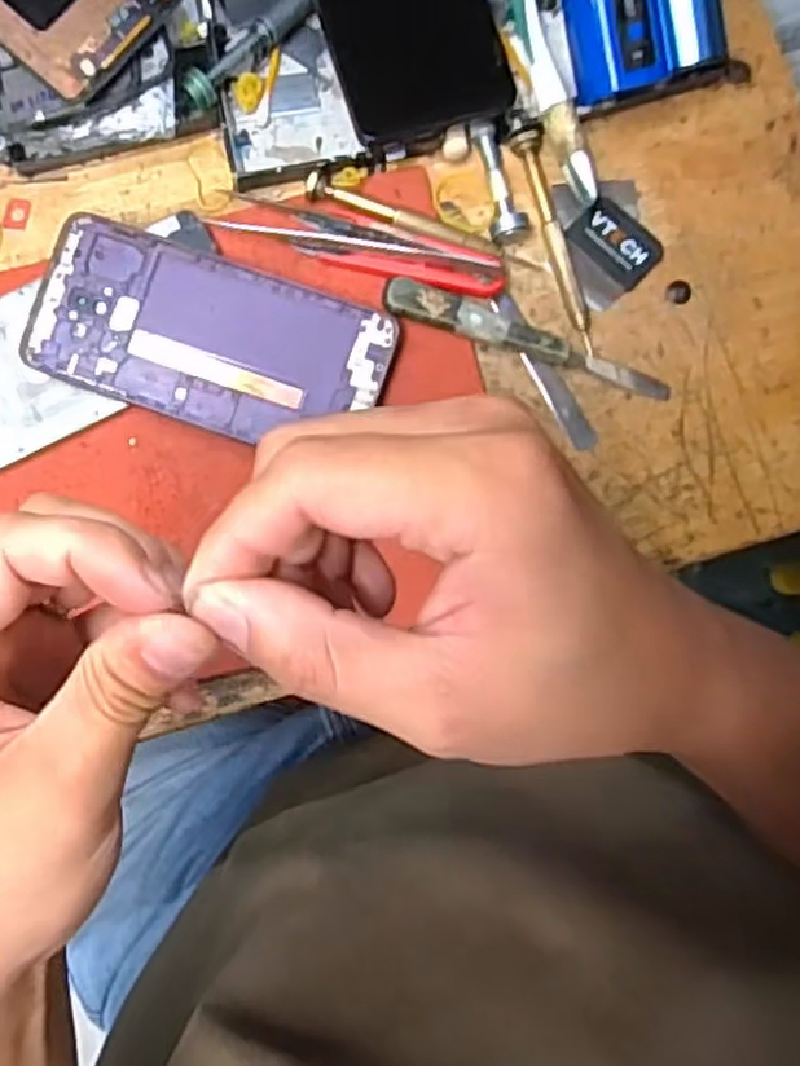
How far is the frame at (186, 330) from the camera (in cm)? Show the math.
Edges: (40, 285), (379, 399)
Real span ~ 16.2 cm
Apparent span = sqrt((379 - 40)**2 + (399 - 285)**2) = 358 px
Focal length ~ 900 px
Distance = focal length * real span / apparent span = 900 * 16.2 / 358 = 40.7 cm
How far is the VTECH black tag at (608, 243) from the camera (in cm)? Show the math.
Edges: (583, 210), (649, 273)
Real span ~ 4.2 cm
Apparent span = sqrt((649 - 583)**2 + (273 - 210)**2) = 91 px
Distance = focal length * real span / apparent span = 900 * 4.2 / 91 = 41.5 cm
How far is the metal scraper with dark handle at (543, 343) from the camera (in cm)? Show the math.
Edges: (384, 289), (668, 388)
Real span ~ 13.5 cm
Apparent span = sqrt((668 - 384)**2 + (388 - 289)**2) = 301 px
Distance = focal length * real span / apparent span = 900 * 13.5 / 301 = 40.4 cm
